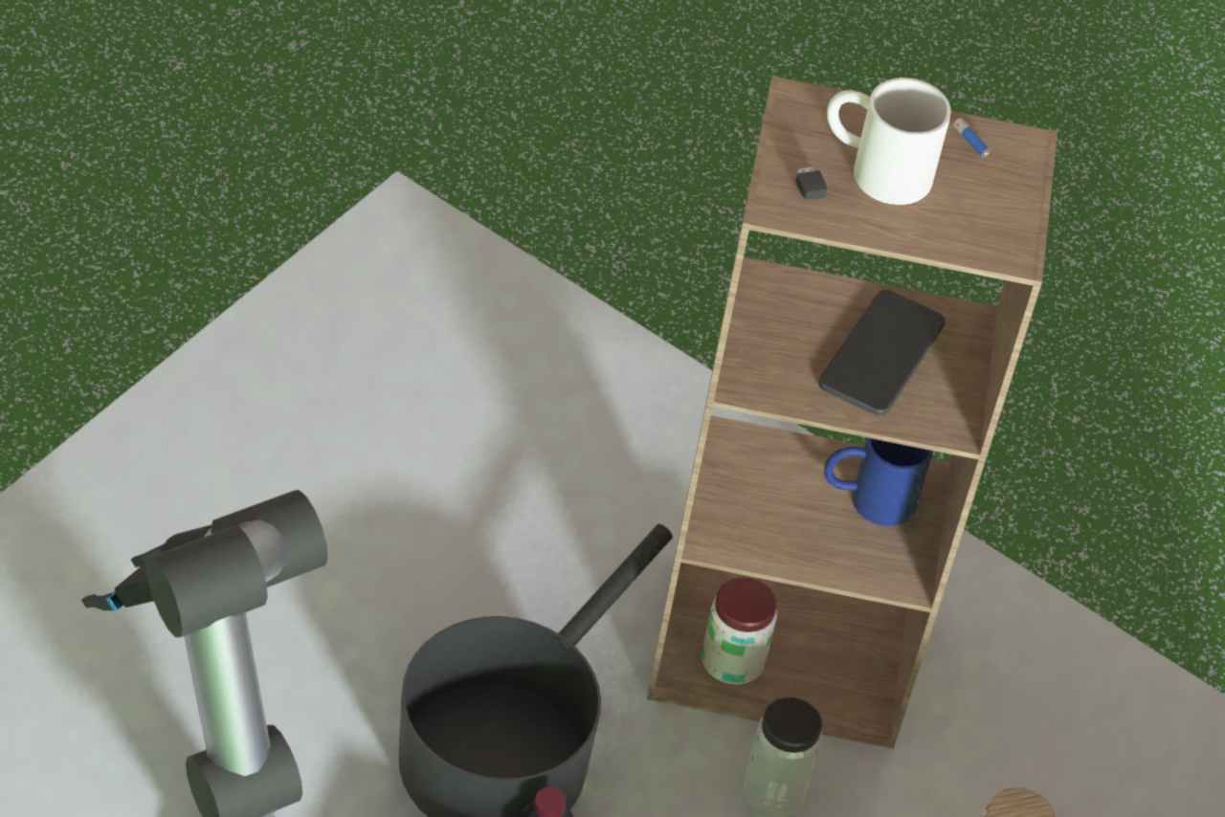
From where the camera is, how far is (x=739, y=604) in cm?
312.4

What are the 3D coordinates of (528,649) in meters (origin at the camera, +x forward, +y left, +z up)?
(3.110, 0.086, -0.248)

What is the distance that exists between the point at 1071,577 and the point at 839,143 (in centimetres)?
163.0

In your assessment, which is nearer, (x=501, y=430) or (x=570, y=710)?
(x=570, y=710)

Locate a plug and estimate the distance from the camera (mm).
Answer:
[811, 184], 2650 mm

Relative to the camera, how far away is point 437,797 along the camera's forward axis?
3.010 meters

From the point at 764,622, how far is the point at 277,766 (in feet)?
1.828

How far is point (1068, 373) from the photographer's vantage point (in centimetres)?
445.4

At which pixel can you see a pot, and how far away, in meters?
(506, 707), 3.143 meters

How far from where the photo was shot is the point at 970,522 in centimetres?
424.9

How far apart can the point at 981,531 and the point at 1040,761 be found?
108.5 cm

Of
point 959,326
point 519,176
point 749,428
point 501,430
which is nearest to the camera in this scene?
point 959,326

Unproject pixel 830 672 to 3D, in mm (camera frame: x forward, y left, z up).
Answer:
(3215, -232, -281)

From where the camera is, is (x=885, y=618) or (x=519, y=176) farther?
(x=519, y=176)

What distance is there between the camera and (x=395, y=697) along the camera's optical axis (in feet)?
10.304

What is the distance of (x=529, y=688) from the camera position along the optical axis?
3155 millimetres

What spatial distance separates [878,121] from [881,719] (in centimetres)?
81.5

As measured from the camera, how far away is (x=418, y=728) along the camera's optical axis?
3114mm

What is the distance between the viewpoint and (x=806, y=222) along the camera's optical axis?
103.81 inches
